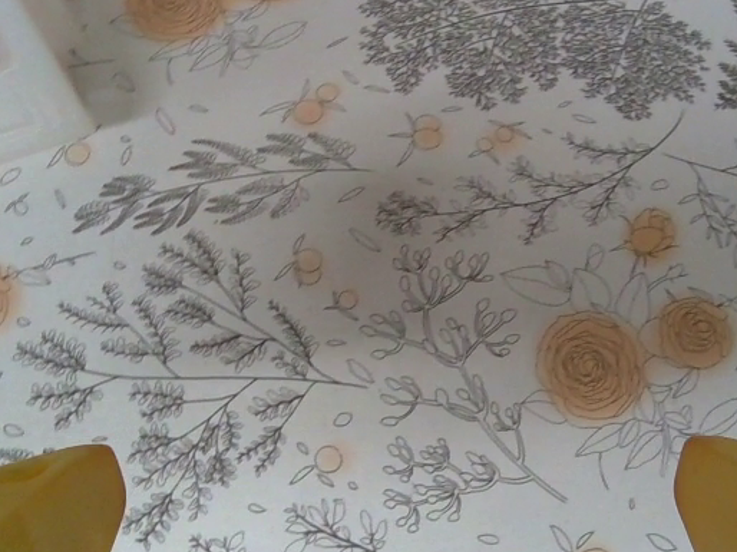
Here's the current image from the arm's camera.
Depth estimate for the floral tablecloth located at <505, 129>, please. A rough figure will do. Don't use digits.
Two hundred seventeen millimetres.
Pick the nearer of the surface at <46, 46> and the surface at <214, 181>.
The surface at <46, 46>.
Find the distance between the surface at <52, 174> and the camera. A rough figure will do. Don't use digits.
Two hundred fifteen millimetres.
